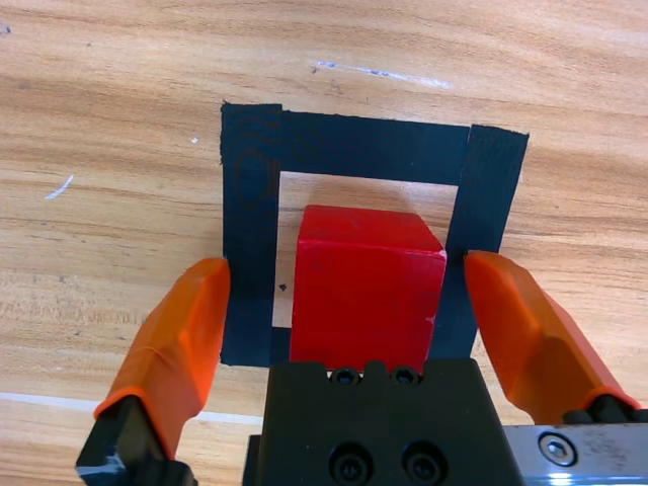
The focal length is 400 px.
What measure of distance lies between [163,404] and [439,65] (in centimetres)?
12.3

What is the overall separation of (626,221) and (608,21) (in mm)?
67

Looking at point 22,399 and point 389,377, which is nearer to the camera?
point 389,377

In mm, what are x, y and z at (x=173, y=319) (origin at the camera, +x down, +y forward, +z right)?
(19, 101, -38)

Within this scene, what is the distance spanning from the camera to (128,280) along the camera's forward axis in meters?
0.15

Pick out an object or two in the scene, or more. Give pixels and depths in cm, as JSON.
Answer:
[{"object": "black tape rectangle", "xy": [370, 146], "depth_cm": 13.5}, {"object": "red cube", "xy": [366, 281], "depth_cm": 10.7}]

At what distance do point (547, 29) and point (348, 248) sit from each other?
0.306 feet

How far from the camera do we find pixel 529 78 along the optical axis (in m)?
0.13

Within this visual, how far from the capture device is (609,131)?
13.1cm

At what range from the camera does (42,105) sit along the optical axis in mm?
132

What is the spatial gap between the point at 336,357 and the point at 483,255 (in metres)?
0.06

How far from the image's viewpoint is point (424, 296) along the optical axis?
107mm

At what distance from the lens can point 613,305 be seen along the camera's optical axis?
15.3 cm

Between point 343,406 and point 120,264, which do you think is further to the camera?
point 120,264

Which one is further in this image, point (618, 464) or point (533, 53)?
point (533, 53)

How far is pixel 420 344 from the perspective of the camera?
11.2cm

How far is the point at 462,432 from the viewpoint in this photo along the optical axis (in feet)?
0.21

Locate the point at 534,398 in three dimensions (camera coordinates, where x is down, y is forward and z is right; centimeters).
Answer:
(3.8, 9.7, 5.2)
